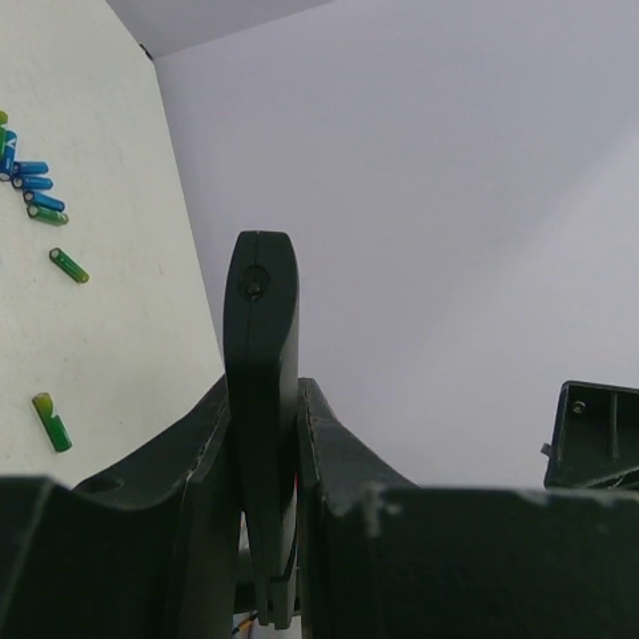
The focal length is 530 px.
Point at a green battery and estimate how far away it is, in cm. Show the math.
Pixel: (52, 422)
Opposite edges: (39, 394), (65, 450)
Size in pixels = sqrt((65 - 39)^2 + (450 - 394)^2) = 62 px
Actual size ≈ 4.4 cm
Depth = focal length * actual size / size in pixels = 530 * 4.4 / 62 = 37.6 cm
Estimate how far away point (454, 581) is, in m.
0.030
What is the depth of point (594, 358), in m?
0.780
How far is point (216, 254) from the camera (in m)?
0.872
